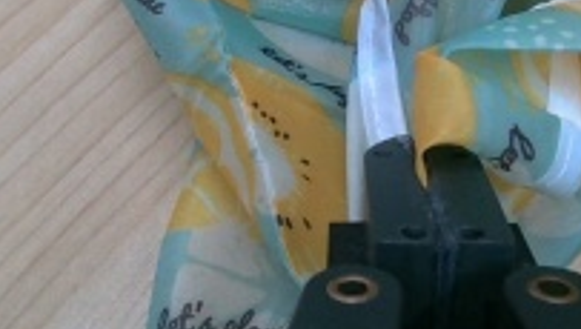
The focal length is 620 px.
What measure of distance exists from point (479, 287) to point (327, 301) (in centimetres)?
2.0

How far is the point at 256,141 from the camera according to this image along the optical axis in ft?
0.354

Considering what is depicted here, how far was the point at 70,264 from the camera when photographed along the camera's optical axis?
0.437ft

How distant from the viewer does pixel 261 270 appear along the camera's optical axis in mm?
106

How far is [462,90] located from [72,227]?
0.287 feet

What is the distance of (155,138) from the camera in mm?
143

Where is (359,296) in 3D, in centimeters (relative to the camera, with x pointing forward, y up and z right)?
(7.3, -1.6, 0.8)

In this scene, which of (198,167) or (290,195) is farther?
(198,167)

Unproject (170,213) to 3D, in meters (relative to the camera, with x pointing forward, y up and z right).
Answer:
(0.133, -0.010, -0.025)

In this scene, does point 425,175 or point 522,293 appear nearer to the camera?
point 522,293

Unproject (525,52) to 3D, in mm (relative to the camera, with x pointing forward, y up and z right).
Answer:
(94, 18, 37)

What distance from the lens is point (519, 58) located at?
0.095 meters

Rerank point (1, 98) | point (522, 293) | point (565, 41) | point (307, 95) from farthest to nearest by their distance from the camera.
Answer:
point (1, 98)
point (307, 95)
point (565, 41)
point (522, 293)

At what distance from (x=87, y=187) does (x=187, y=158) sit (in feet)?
0.073

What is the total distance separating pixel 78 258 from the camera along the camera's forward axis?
134 mm

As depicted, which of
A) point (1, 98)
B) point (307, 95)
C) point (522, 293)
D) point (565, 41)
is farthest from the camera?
point (1, 98)

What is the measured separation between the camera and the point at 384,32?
0.109 meters

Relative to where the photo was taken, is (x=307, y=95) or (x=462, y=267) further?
(x=307, y=95)

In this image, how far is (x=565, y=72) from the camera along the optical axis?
0.094 metres

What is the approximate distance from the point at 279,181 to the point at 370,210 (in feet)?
0.079

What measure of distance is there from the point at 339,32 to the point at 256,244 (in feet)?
0.148

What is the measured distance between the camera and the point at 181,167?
0.458ft

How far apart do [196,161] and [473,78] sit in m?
0.066
